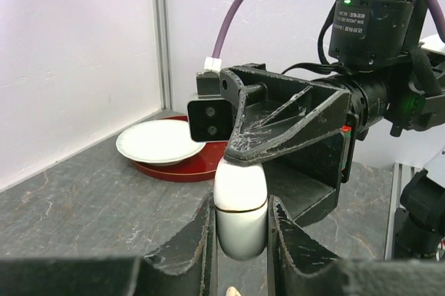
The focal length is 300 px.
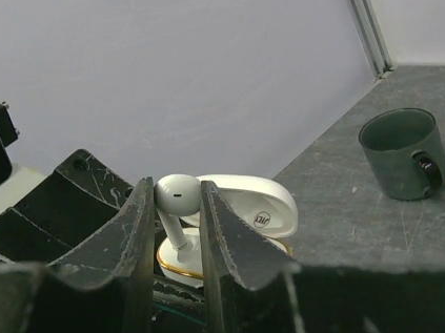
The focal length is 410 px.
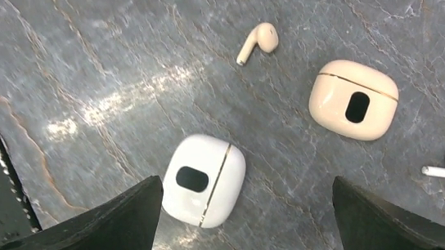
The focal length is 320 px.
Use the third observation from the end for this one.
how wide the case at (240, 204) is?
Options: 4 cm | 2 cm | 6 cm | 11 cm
2 cm
